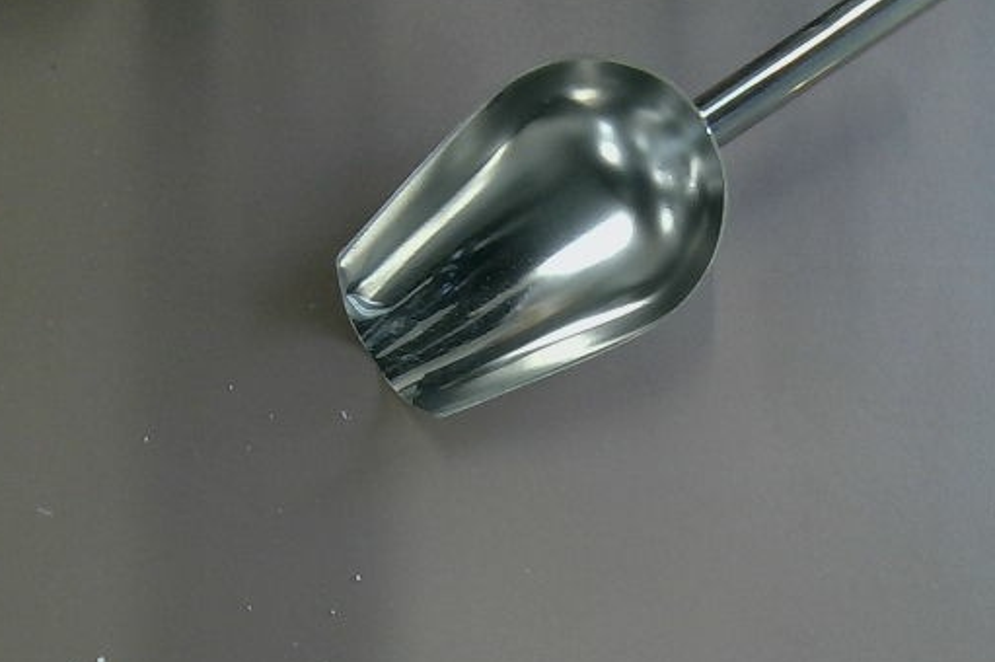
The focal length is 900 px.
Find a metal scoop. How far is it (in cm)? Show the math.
Position in the image: (559, 224)
Opposite edges: (570, 60), (717, 232)
Size in pixels = √((717 − 570)² + (232 − 60)²) = 226 px
Physical size ≈ 7.7 cm
Distance = focal length × physical size / size in pixels = 900 × 7.7 / 226 = 30.7 cm
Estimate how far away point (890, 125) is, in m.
0.35
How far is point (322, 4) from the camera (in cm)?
34.4
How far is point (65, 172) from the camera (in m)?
0.34
